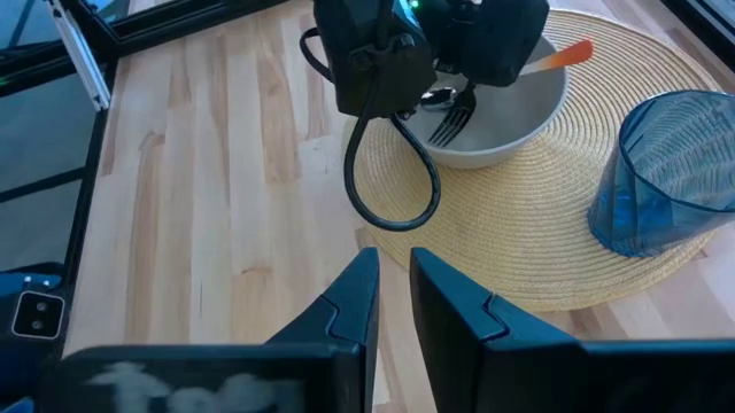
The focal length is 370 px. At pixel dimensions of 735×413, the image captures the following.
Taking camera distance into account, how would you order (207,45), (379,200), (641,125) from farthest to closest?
(207,45) → (379,200) → (641,125)

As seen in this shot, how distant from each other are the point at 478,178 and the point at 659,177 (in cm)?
14.5

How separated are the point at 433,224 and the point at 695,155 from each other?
203 mm

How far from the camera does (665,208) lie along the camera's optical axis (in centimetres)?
22.2

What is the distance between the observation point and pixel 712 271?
0.292 m

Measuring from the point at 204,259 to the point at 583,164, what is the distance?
391mm

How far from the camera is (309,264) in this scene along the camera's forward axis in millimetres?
366

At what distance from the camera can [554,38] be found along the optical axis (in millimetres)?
432

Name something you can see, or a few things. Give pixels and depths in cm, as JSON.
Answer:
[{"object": "mat", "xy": [540, 252], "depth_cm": 32.3}, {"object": "bowl", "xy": [504, 126], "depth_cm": 38.8}]

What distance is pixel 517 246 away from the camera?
0.330 meters

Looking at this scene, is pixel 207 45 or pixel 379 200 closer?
pixel 379 200

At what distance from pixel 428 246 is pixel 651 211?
6.73 inches

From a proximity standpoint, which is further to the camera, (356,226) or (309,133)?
(309,133)

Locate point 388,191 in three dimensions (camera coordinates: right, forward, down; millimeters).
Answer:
(21, 383, -15)

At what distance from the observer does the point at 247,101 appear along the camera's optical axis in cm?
49.0

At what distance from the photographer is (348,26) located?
0.648 feet

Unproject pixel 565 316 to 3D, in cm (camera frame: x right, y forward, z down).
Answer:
(16.0, 29.8, 8.9)

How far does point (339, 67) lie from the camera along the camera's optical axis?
0.208 m
